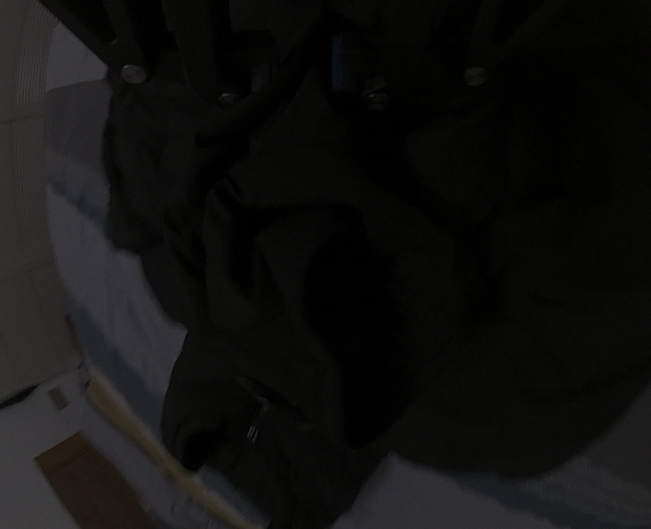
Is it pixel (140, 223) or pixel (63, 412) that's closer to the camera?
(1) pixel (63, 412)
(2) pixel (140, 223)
2
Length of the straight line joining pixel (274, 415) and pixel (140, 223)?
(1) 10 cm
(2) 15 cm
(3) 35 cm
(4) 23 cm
4
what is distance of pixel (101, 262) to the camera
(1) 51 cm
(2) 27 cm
1
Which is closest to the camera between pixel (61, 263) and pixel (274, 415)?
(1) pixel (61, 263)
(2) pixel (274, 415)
2
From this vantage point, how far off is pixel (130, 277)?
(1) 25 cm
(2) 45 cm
2
